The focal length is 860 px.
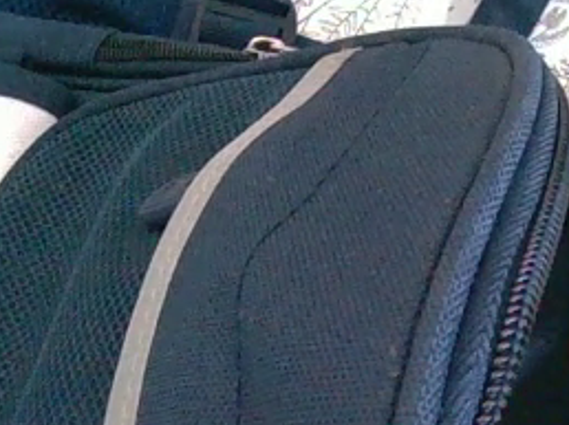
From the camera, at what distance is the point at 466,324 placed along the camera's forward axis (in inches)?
3.85

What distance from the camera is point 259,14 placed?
0.323m

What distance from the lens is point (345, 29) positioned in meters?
0.357

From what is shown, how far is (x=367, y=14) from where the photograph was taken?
35.9 cm
